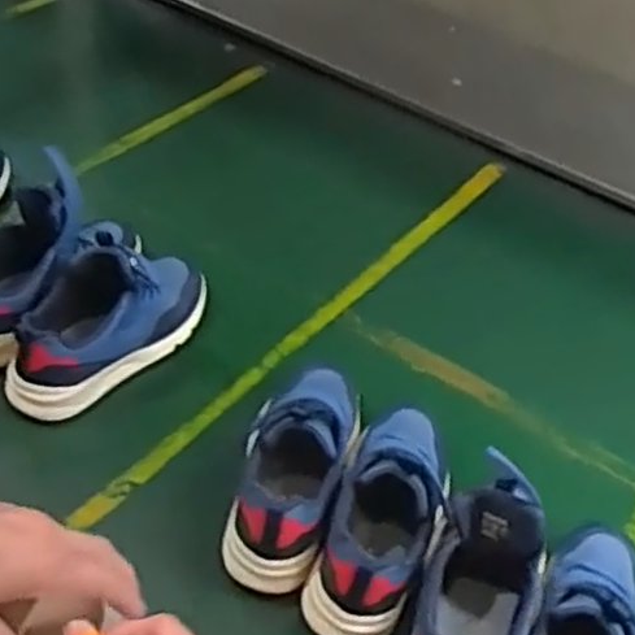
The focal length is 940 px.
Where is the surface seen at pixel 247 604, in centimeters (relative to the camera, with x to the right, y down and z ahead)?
(-5.3, 21.8, 70.9)

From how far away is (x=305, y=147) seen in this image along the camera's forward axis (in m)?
1.14

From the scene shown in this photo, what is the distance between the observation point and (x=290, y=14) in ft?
4.48

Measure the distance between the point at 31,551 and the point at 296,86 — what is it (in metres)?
0.86

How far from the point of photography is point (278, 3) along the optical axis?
1376mm

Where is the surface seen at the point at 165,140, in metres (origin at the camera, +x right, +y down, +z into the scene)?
(-0.181, -0.210, 1.114)

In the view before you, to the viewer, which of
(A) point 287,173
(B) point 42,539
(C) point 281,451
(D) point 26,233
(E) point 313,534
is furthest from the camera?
(A) point 287,173

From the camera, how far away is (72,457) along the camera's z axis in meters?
0.78

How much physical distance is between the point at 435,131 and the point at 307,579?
0.66 metres

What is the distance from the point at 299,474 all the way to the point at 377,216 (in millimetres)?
398

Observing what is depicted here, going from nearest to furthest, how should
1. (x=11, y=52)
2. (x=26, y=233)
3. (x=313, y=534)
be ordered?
1. (x=313, y=534)
2. (x=26, y=233)
3. (x=11, y=52)

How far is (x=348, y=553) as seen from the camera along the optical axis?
25.23 inches

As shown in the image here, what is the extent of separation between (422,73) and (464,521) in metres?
0.76

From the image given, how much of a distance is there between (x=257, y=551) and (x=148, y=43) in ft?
2.75

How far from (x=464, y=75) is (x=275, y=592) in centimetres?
79.6

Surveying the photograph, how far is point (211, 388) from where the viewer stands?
85.3 centimetres

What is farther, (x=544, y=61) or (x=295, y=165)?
(x=544, y=61)

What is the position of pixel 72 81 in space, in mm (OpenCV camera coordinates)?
(-315, -303, 1200)

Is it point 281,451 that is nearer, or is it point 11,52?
point 281,451

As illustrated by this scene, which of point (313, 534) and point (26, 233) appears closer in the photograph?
point (313, 534)

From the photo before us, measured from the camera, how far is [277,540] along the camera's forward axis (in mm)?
668

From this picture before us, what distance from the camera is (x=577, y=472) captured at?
0.83 meters

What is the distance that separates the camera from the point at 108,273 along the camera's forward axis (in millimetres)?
827
